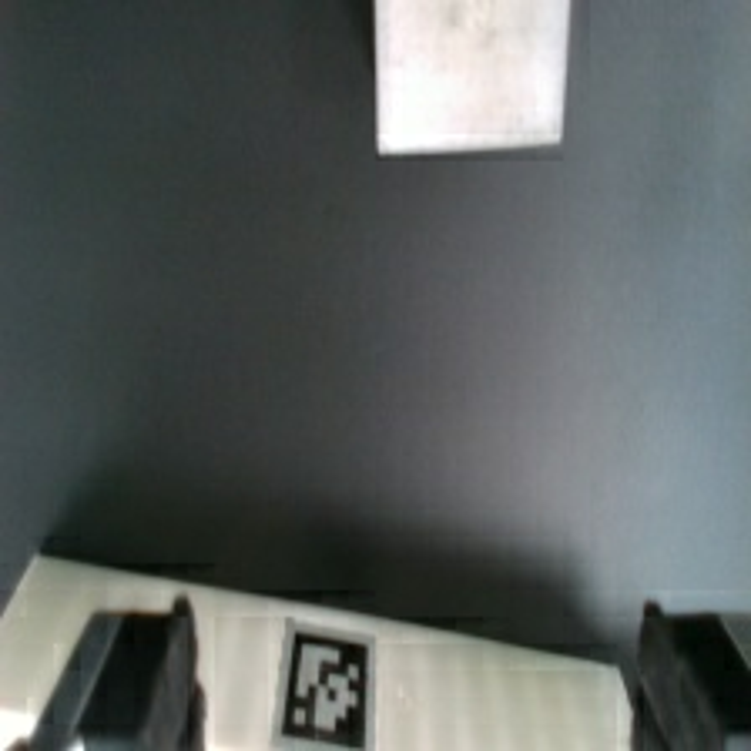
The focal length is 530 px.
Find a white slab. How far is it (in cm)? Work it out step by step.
Location: (450, 75)
Opposite edges: (377, 77), (564, 77)
Size in pixels = 564 - 377 = 187 px
Actual size ≈ 3.0 cm
Distance from the camera = focal length × actual size / size in pixels = 530 × 3.0 / 187 = 8.5 cm
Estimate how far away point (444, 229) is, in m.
0.122
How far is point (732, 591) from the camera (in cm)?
14.6
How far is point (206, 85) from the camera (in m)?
0.115
